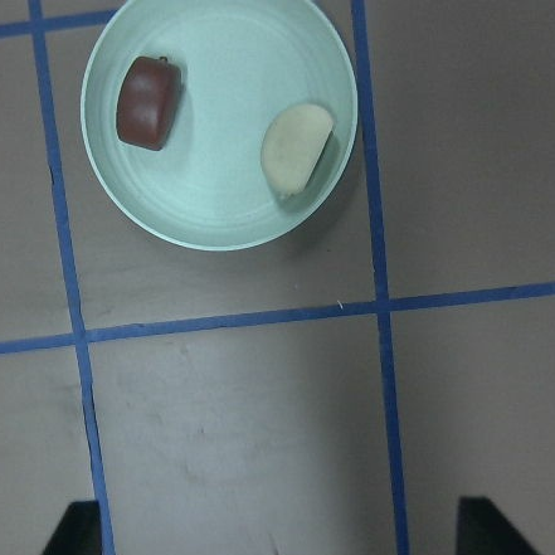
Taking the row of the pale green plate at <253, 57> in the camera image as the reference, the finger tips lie below it.
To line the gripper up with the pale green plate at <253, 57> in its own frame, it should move 0.5 cm right and 21.2 cm up.
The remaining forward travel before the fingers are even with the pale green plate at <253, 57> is 29.7 cm.
